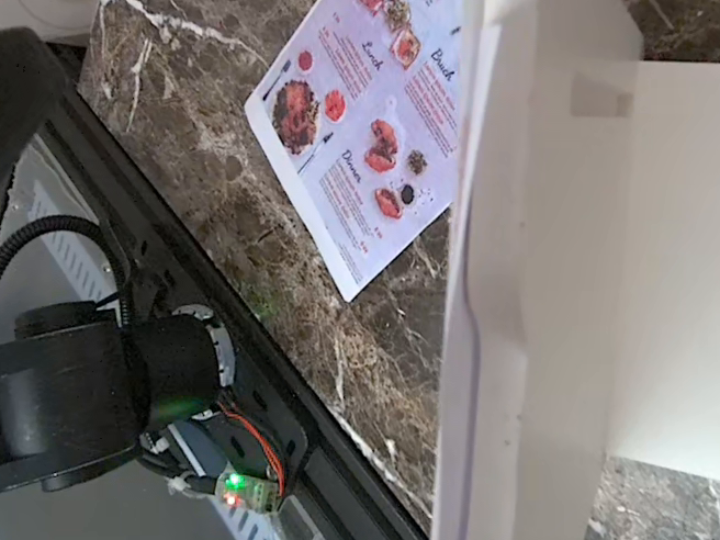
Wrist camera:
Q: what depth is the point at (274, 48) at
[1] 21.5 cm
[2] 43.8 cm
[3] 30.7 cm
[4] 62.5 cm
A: [2]
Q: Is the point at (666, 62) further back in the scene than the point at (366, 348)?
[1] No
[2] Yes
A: [1]
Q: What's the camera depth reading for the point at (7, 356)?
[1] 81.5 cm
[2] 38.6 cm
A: [2]
